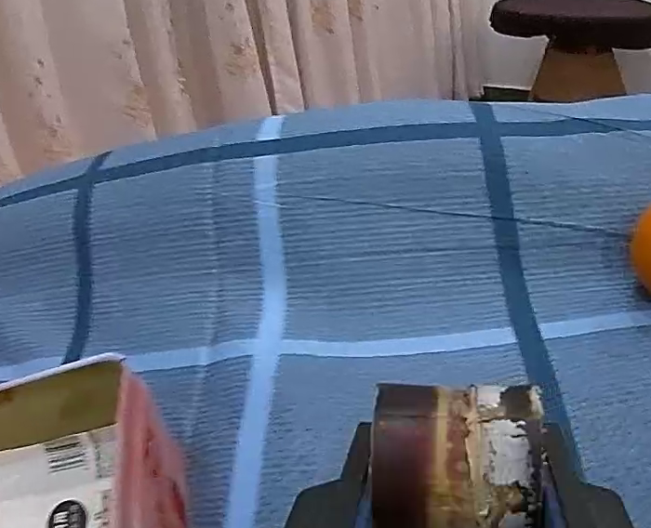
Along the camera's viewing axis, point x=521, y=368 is 20 centimetres out.
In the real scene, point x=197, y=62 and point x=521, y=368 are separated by 124 centimetres, point to point.
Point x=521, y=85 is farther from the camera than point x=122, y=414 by 221 centimetres.
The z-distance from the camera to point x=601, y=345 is 20 centimetres.
